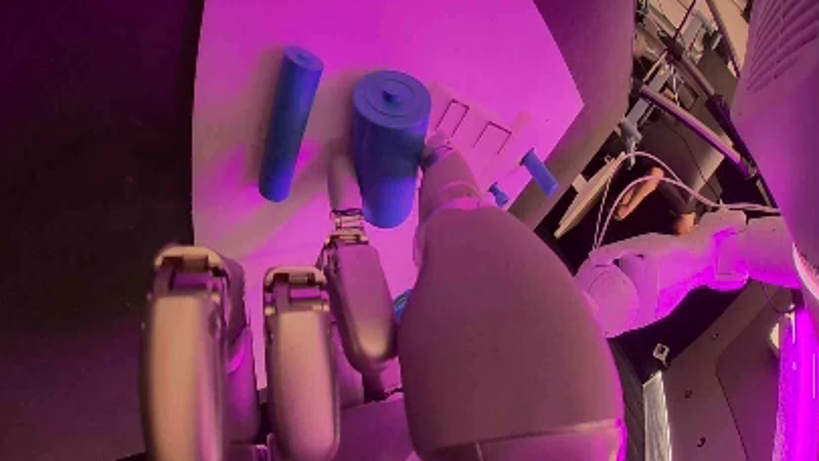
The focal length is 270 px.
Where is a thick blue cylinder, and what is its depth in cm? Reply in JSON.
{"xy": [300, 73], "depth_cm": 7.6}
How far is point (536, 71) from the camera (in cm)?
18.2
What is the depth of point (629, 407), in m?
1.624
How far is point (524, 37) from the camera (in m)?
0.148
